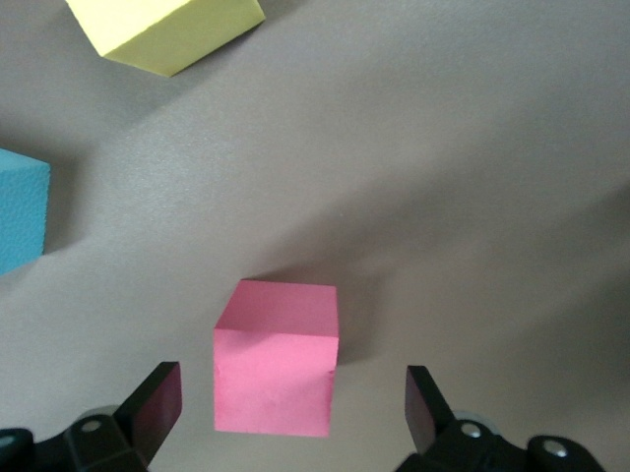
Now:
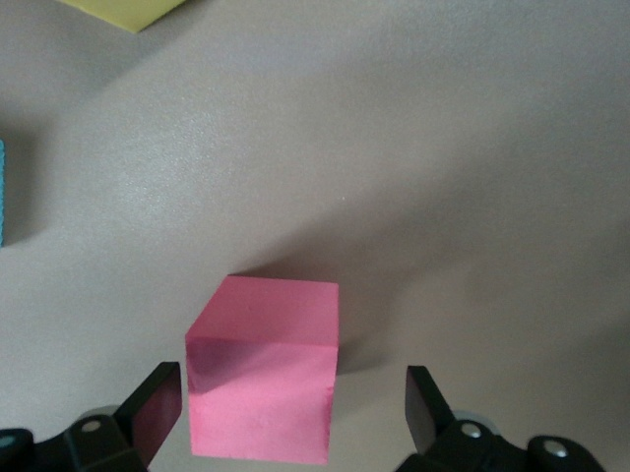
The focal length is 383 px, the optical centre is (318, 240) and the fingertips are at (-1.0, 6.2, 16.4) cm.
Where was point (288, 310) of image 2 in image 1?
[295, 308]
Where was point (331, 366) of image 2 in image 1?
[332, 353]
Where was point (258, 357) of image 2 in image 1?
[271, 347]
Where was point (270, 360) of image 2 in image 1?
[281, 350]
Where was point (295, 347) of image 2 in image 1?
[302, 339]
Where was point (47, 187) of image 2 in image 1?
[85, 203]
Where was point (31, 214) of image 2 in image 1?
[69, 227]
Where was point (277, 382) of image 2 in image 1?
[287, 367]
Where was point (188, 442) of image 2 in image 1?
[212, 419]
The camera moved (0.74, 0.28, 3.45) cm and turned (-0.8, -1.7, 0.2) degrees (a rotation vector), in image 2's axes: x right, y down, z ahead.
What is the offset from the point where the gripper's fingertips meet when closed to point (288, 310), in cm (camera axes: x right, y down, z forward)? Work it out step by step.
Same point in image 1: (295, 308)
Lens distortion: small
Without the rotation = (295, 308) rotated by (0.8, 1.7, -0.2) degrees = (307, 302)
Parallax in x = 307 − 288 = 19 px
Pixels from centre = 307 − 318 = -11 px
Depth = (focal length × move right − pixels from centre × move ahead) ÷ parallax = (383 × 0.74 − (-11) × 3.45) ÷ 19 = (283.42 − (-37.95)) ÷ 19 = 321.37 ÷ 19 = 16.9 cm
Right of the camera = (x − centre x) × depth ÷ focal length = (288 − 318) × 16.9 ÷ 383 = -1.3 cm
Down from the camera = (y − centre y) × depth ÷ focal length = (310 − 240) × 16.9 ÷ 383 = 3.1 cm
Offset = (right, down, depth) − fingertips = (-1.3, 3.1, 16.9) − (-1.0, 6.2, 16.4) = (-0.3, -3.1, 0.5) cm
Would closing now pinch that exact spot? no
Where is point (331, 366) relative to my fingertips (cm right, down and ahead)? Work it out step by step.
Same point in image 1: (332, 353)
Lens distortion: small
Without the rotation = (332, 353) rotated by (0.8, 1.7, -0.2) degrees = (344, 347)
Parallax in y = 347 − 366 = -19 px
Pixels from centre = 347 − 240 = 107 px
Depth = (focal length × move down − pixels from centre × move ahead) ÷ parallax = (383 × 0.28 − 107 × 3.45) ÷ (-19) = (107.24 − 369.15) ÷ (-19) = -261.91 ÷ (-19) = 13.8 cm
Right of the camera = (x − centre x) × depth ÷ focal length = (331 − 318) × 13.8 ÷ 383 = 0.5 cm
Down from the camera = (y − centre y) × depth ÷ focal length = (366 − 240) × 13.8 ÷ 383 = 4.5 cm
Offset = (right, down, depth) − fingertips = (0.5, 4.5, 13.8) − (-1.0, 6.2, 16.4) = (1.5, -1.7, -2.6) cm
Would closing now pinch that exact spot? no
